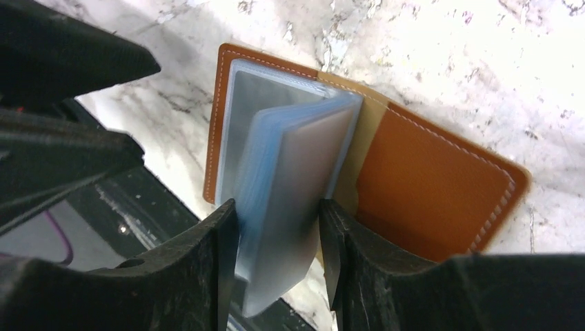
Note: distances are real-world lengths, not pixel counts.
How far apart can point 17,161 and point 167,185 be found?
0.459 feet

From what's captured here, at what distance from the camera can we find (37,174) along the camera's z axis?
3.95 inches

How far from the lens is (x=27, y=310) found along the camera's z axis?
3.4cm

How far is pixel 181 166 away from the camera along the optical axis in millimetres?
219

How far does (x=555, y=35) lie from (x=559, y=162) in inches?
1.84

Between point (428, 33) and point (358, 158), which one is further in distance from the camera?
point (358, 158)

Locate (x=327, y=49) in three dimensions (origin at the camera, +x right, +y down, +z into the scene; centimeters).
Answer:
(1.5, -5.6, 14.2)

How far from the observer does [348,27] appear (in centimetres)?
13.4

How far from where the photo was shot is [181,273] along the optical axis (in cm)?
7.0

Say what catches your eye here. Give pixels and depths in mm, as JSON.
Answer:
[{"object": "upright pale blue-grey credit cards", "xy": [290, 158], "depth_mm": 113}, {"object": "brown card holder", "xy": [441, 186], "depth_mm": 133}]

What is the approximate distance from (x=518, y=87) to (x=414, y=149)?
44 millimetres

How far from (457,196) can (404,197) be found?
0.88 inches

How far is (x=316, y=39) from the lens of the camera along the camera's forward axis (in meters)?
0.142

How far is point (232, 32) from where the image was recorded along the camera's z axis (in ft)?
0.534

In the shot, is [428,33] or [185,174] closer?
[428,33]

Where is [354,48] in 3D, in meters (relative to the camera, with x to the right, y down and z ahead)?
(0.027, -0.054, 0.136)

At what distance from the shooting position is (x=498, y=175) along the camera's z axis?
122 millimetres

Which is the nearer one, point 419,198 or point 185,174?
point 419,198
